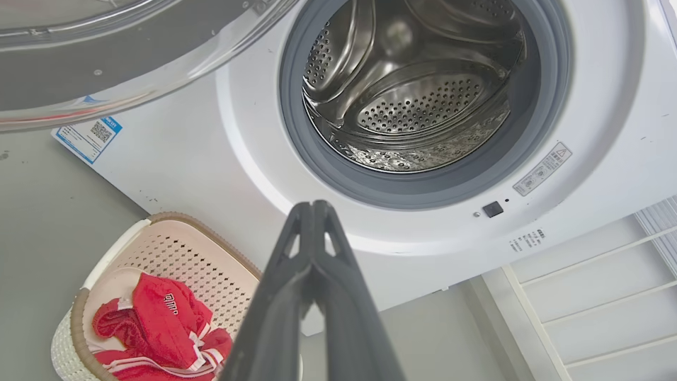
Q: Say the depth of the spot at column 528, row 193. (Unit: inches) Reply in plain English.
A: The spot at column 528, row 193 is at a depth of 19.4in.
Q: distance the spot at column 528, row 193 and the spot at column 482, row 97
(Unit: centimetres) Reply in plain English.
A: The distance separating the spot at column 528, row 193 and the spot at column 482, row 97 is roughly 37.9cm.
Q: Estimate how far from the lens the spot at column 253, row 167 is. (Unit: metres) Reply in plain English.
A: The range from the camera to the spot at column 253, row 167 is 0.507m.
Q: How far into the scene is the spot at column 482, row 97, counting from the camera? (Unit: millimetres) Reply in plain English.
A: The camera is separated from the spot at column 482, row 97 by 799mm.
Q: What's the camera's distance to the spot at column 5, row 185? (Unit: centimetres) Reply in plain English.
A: Looking through the camera, the spot at column 5, row 185 is about 44.9cm away.
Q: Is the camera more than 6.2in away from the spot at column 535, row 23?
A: yes
